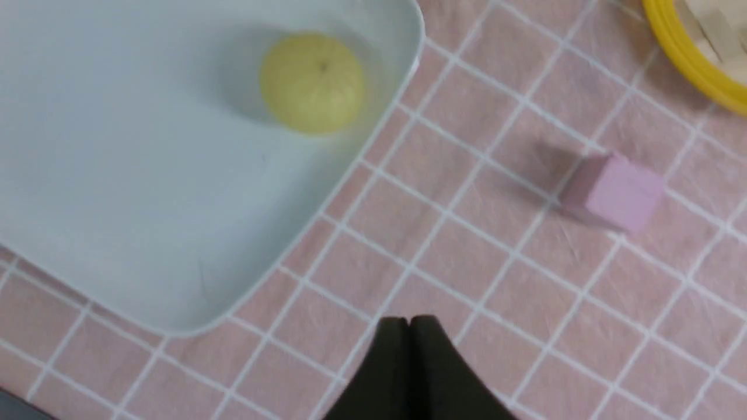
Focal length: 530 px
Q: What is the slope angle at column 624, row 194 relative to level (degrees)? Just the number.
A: 1
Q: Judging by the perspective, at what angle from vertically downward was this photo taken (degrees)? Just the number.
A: 3
